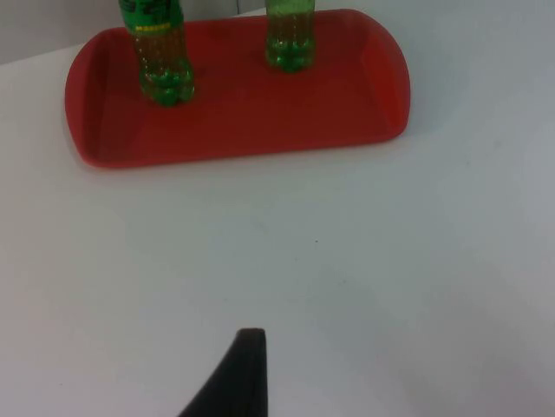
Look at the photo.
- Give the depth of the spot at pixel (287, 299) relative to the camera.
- 0.450 metres, roughly.
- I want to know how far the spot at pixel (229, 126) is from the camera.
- Approximately 0.587 metres.
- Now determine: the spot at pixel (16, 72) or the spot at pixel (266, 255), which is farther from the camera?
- That's the spot at pixel (16, 72).
